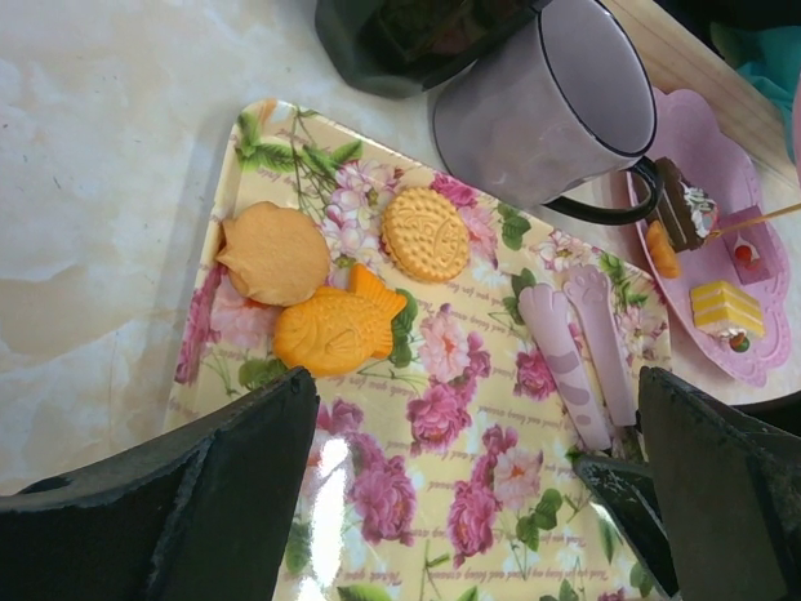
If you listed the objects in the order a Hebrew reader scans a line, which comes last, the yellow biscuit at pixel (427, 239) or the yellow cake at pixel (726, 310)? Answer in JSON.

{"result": "the yellow biscuit"}

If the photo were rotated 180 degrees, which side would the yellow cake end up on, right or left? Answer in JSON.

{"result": "left"}

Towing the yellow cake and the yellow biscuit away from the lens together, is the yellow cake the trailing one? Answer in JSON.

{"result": "no"}

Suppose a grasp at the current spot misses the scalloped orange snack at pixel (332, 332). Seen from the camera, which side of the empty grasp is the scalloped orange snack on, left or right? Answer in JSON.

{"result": "left"}

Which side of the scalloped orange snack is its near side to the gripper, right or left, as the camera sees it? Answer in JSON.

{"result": "right"}

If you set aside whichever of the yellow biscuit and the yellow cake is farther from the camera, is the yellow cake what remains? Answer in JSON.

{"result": "no"}

